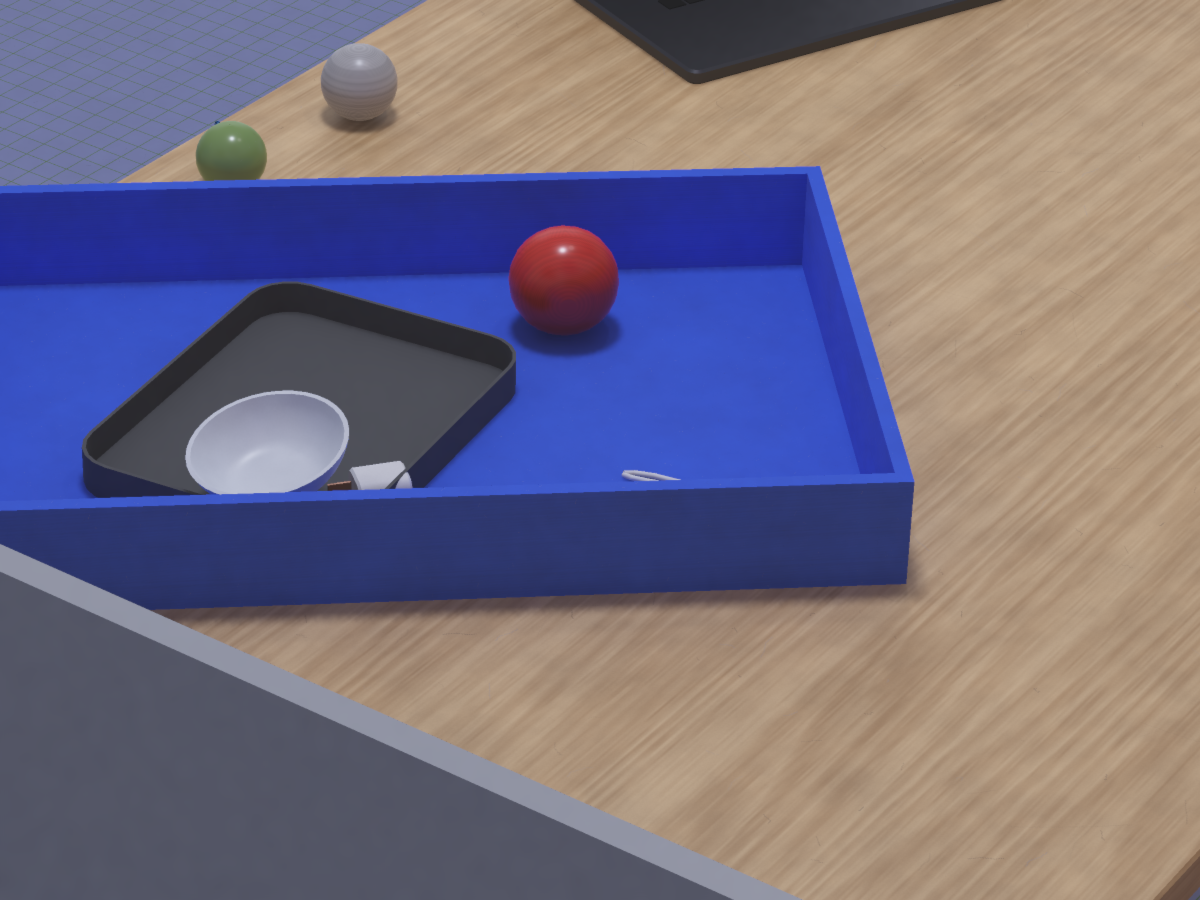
Check whether the distance from the camera to point 254,92 exceeds 10 m.
1: Yes
2: No
2
How far does the ball seen at 231,153 sit from point 113,491?
1: 0.7 m
2: 2.2 m
3: 1.2 m
4: 0.4 m
4
the depth at the bowl seen at 269,444?
1: 5.0 m
2: 2.5 m
2
distance from point 474,275 to the bowl seen at 269,444?
1: 0.6 m
2: 2.8 m
3: 1.3 m
4: 0.3 m
4
Need depth of the ball seen at 231,153 from the camera.
1: 4.8 m
2: 1.7 m
3: 2.8 m
3
What's the camera's distance to point 870,375?
1: 2.5 m
2: 1.3 m
3: 0.7 m
1
Now find how far point 870,375 is from point 284,43.
1: 1.5 m
2: 2.5 m
2
If I'm looking through this camera, how far away is point 284,43?
1: 4.9 m
2: 3.2 m
1
